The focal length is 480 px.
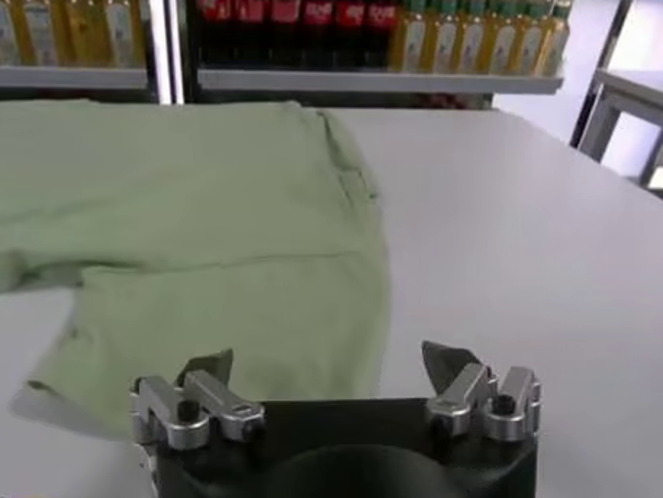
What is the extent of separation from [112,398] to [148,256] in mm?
115

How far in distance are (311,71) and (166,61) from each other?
1.030 feet

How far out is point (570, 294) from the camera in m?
0.329

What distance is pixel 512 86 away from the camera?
3.822ft

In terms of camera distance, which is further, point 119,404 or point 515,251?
point 515,251

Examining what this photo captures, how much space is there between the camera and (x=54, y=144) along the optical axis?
456 mm

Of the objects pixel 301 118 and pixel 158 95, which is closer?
pixel 301 118

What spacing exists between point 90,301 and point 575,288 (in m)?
0.314

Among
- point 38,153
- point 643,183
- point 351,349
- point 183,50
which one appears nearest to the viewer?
point 351,349

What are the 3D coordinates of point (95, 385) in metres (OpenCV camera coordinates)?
(-0.112, 0.064, 0.223)

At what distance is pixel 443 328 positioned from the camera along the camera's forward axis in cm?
28.7

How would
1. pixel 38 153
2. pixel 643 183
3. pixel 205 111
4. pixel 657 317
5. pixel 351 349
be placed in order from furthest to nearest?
pixel 643 183, pixel 205 111, pixel 38 153, pixel 657 317, pixel 351 349

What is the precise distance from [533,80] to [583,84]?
2.663ft

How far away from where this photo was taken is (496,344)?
0.281 metres

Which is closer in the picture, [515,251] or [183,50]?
[515,251]

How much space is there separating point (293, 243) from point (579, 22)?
179.4 centimetres

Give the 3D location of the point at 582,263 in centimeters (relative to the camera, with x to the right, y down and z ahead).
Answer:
(18.8, 1.1, 36.3)

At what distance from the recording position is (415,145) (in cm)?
54.2

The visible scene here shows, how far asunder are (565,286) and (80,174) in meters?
0.396

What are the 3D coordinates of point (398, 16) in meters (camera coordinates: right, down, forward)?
(0.145, -0.507, 1.057)

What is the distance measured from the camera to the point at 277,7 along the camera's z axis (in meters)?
0.988

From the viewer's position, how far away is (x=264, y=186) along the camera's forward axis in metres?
0.418

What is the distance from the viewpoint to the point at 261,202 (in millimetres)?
395
